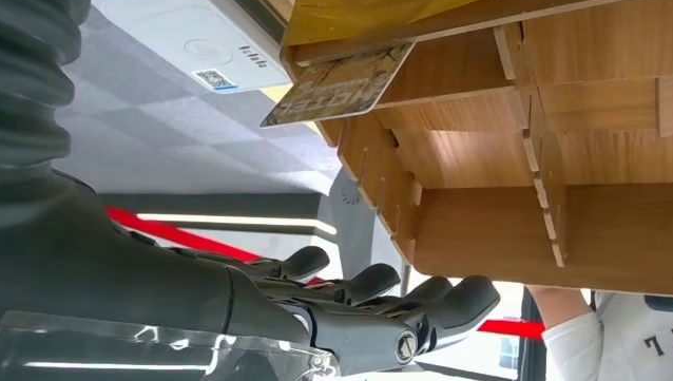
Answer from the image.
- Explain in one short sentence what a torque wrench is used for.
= A torque wrench is used to tighten a bolt or nut to a specific torque.
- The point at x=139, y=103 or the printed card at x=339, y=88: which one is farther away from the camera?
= point at x=139, y=103
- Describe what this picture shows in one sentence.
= A robotic hand reaches out near a wooden compartmented organiser with a printed card at its edge, while a white device with a QR code and part of a person are also in view.
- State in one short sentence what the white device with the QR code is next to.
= It is next to the wooden organiser with compartments.
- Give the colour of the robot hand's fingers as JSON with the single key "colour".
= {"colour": "black"}
